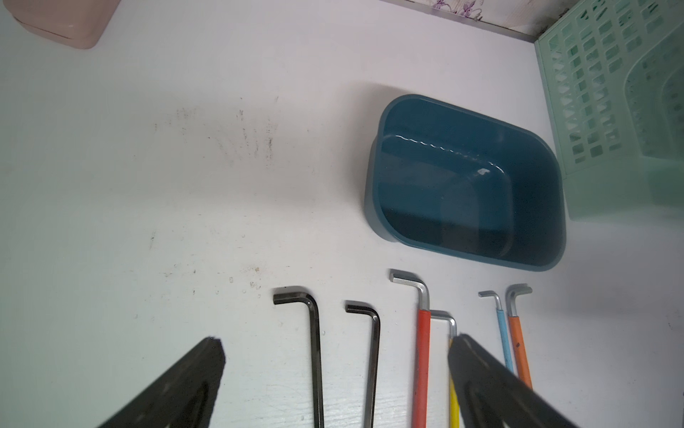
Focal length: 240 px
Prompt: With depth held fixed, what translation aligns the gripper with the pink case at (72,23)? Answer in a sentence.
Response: To line the gripper up with the pink case at (72,23), it should move 27.5 cm to the left and 13.9 cm up.

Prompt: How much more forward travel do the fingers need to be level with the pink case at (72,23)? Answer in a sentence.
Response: The axial distance from the jaws to the pink case at (72,23) is 24.1 cm.

